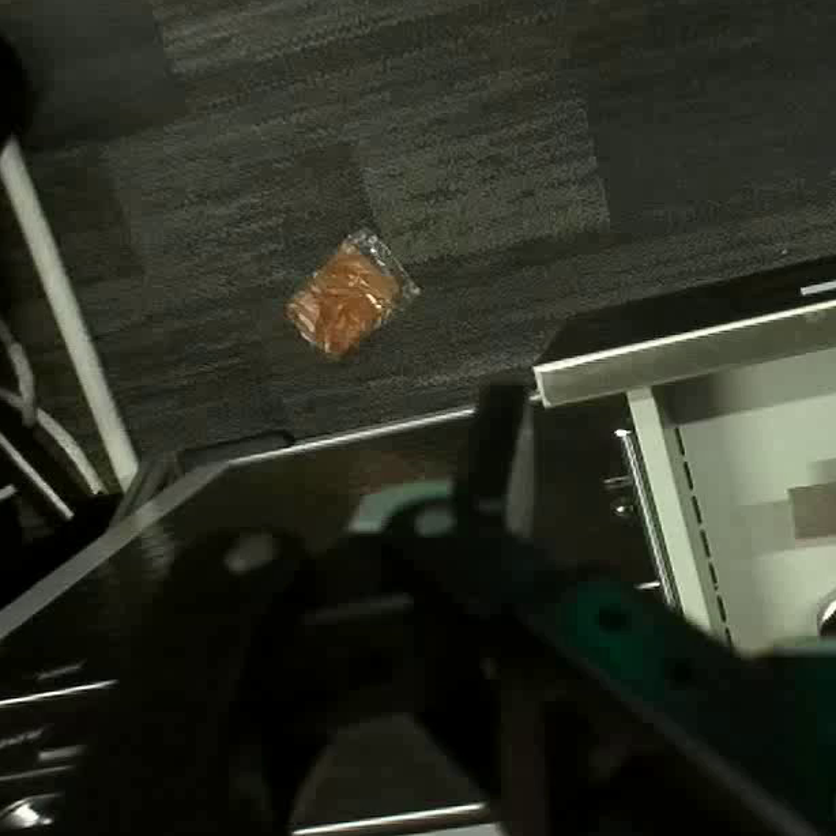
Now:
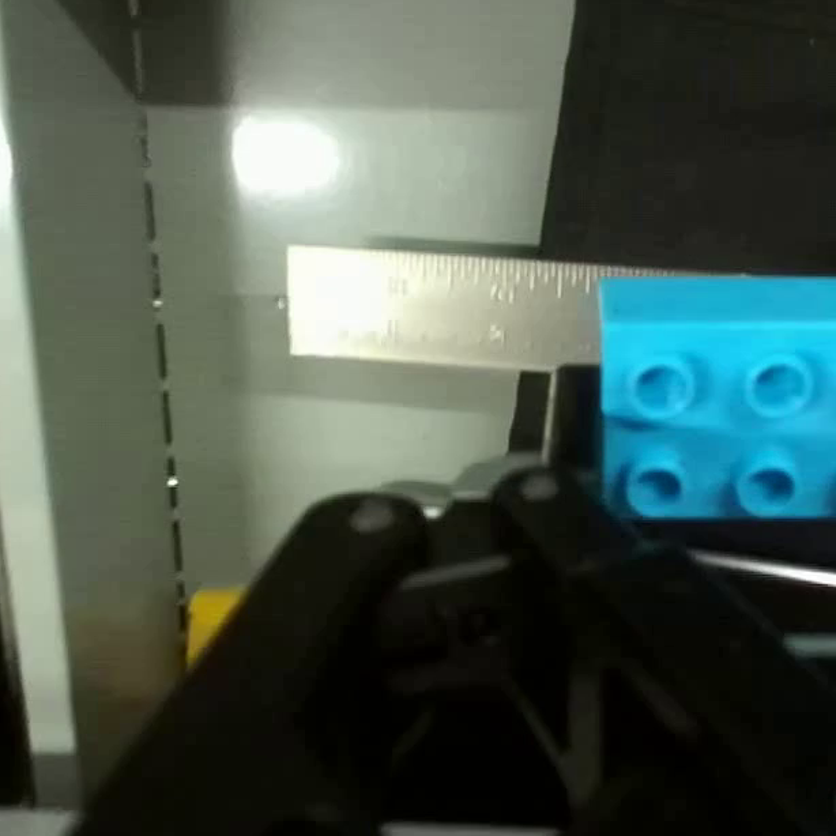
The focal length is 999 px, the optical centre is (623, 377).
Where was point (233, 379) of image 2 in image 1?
[745, 551]
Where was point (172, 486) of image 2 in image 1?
[723, 614]
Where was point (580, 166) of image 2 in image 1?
out of view
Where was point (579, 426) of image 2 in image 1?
on the gripper
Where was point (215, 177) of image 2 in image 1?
[720, 452]
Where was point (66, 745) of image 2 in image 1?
hidden
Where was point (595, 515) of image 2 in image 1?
on the gripper
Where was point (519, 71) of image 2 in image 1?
out of view
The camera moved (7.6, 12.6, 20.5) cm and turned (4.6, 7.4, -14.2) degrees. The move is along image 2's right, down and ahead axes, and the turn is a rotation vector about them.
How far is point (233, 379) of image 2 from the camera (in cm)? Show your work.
Same point in image 1: (745, 551)
Lens distortion: small
With the camera's turn undone = (745, 551) rotated by (-4.6, -7.4, 14.2) degrees = (561, 642)
Disparity in x = 561 - 233 = 328 px
Pixels from centre = 561 - 623 = -62 px
Depth = (focal length * move right - pixels from centre * move ahead) / disparity = (999 * 7.6 - (-62) * 20.5) / 328 = (7592.4 - (-1271)) / 328 = 8863.4 / 328 = 27.0 cm
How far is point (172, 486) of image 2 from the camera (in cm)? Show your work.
Same point in image 1: (723, 614)
Lens distortion: small
With the camera's turn undone = (723, 614) rotated by (-4.6, -7.4, 14.2) degrees = (523, 701)
Disparity in x = 523 - 172 = 351 px
Pixels from centre = 523 - 623 = -100 px
Depth = (focal length * move right - pixels from centre * move ahead) / disparity = (999 * 7.6 - (-100) * 20.5) / 351 = (7592.4 - (-2050)) / 351 = 9642.4 / 351 = 27.5 cm
